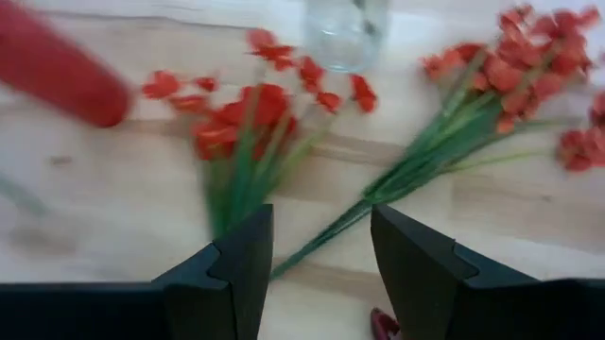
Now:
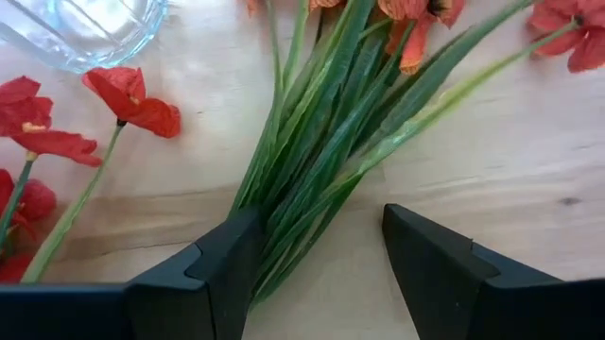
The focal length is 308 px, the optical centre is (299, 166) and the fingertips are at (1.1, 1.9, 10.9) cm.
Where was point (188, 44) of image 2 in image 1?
[385, 73]
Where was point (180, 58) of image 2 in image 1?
[380, 78]
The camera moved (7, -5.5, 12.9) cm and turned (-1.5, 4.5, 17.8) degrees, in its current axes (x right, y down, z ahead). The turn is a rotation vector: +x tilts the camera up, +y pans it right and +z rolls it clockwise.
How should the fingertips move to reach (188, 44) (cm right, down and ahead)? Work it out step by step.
Match in image 1: (385, 73)
Lens distortion: small
Corrected for the turn = (385, 73) rotated by (1.5, -4.5, -17.8) degrees = (327, 48)
Parallax in x = 327 - 188 = 139 px
Pixels from centre = 327 - 299 = 28 px
Depth = (focal length × move right - pixels from centre × move ahead) / parallax = (308 × 7 - 28 × 12.9) / 139 = (2156 - 361.2) / 139 = 1794.8 / 139 = 12.9 cm
Right of the camera = (x - centre x) × depth / focal length = (188 - 299) × 12.9 / 308 = -4.6 cm
Down from the camera = (y - centre y) × depth / focal length = (44 - 166) × 12.9 / 308 = -5.1 cm
Offset = (right, down, depth) - fingertips = (-4.6, -5.1, 12.9) - (1.1, 1.9, 10.9) = (-5.7, -7.0, 2.0) cm
Between the fingers? no
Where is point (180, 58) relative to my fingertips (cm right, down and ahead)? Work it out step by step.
Match in image 1: (380, 78)
Lens distortion: small
Corrected for the turn = (380, 78) rotated by (1.5, -4.5, -17.8) degrees = (324, 54)
Parallax in x = 324 - 180 = 144 px
Pixels from centre = 324 - 299 = 25 px
Depth = (focal length × move right - pixels from centre × move ahead) / parallax = (308 × 7 - 25 × 12.9) / 144 = (2156 - 322.5) / 144 = 1833.5 / 144 = 12.7 cm
Right of the camera = (x - centre x) × depth / focal length = (180 - 299) × 12.7 / 308 = -4.9 cm
Down from the camera = (y - centre y) × depth / focal length = (58 - 166) × 12.7 / 308 = -4.5 cm
Offset = (right, down, depth) - fingertips = (-4.9, -4.5, 12.7) - (1.1, 1.9, 10.9) = (-6.0, -6.4, 1.8) cm
Between the fingers? no
